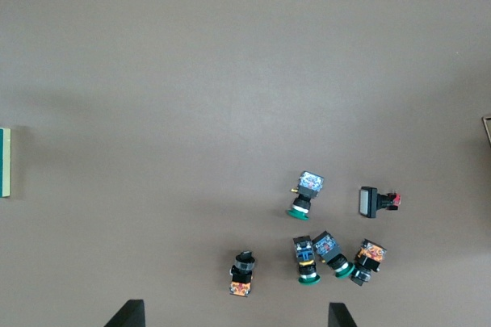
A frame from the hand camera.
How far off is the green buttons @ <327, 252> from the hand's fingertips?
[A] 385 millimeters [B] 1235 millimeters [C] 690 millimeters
A
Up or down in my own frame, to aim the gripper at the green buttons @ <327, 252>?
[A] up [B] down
B
